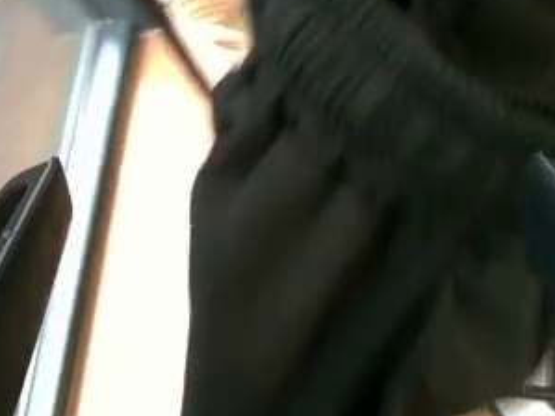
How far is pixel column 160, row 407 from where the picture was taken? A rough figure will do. 127cm
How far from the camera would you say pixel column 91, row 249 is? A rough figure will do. 140cm
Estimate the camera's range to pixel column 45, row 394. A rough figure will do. 128cm
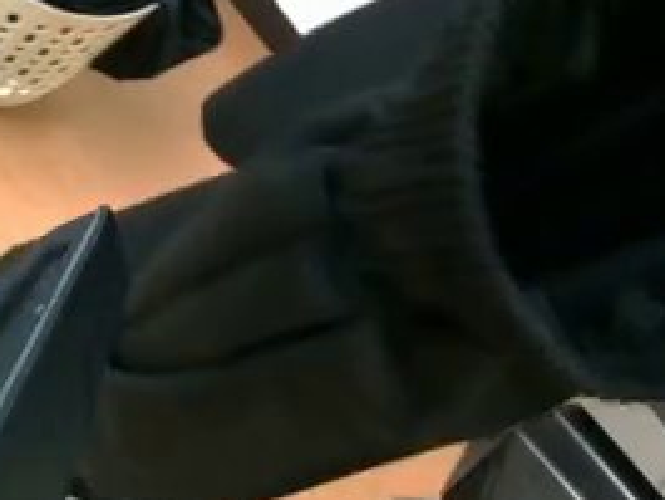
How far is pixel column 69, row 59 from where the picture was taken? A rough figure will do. 112cm
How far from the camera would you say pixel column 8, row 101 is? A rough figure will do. 120cm
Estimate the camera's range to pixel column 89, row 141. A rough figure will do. 132cm
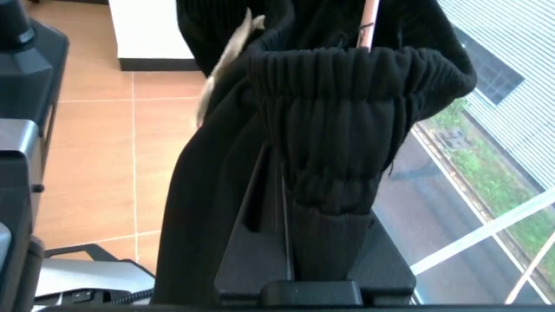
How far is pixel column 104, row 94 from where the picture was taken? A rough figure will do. 152cm
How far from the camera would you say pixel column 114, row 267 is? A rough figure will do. 81cm
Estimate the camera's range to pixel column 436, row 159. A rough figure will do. 100cm
